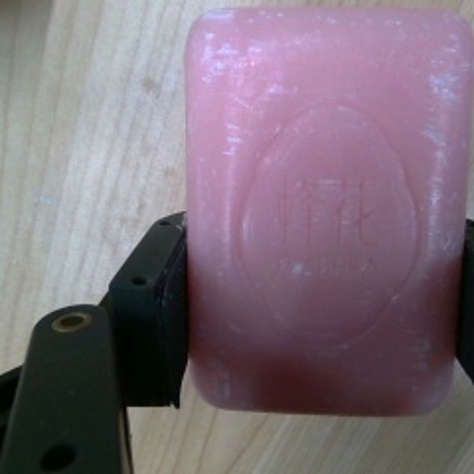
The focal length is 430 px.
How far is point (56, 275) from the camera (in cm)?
13.1
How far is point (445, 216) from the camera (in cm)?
7.3
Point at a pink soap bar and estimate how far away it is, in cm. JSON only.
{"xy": [330, 89], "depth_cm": 6.8}
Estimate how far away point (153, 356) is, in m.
0.070
